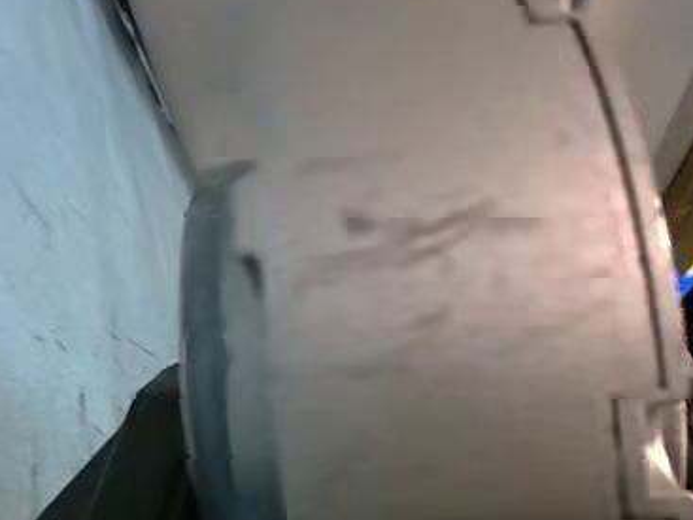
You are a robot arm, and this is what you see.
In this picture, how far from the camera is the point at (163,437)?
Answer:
7.6 centimetres
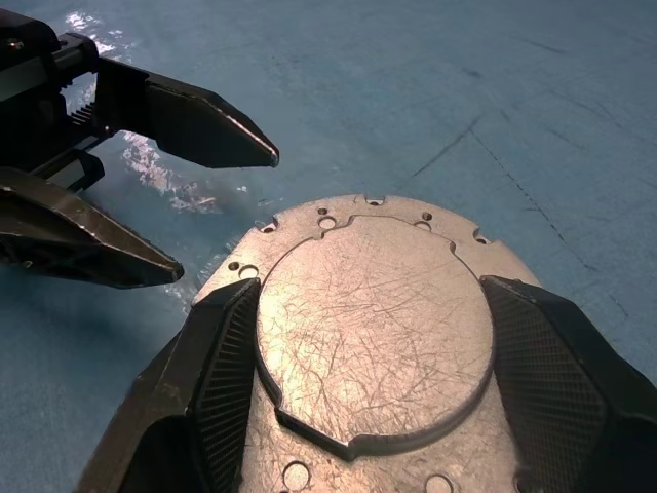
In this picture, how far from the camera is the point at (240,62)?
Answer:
24.9 centimetres
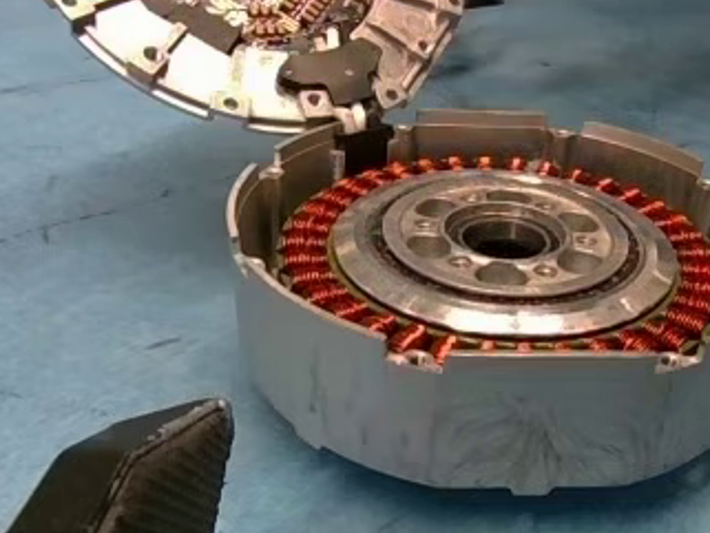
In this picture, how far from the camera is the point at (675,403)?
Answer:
11.6 centimetres
